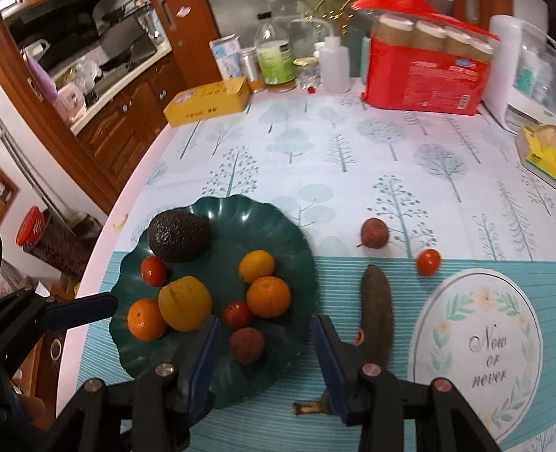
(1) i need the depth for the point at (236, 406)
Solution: About 18.2 centimeters.
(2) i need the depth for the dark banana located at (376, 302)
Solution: About 19.4 centimeters.
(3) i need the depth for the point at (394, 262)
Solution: About 24.1 centimeters.
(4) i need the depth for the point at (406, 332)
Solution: About 19.8 centimeters.
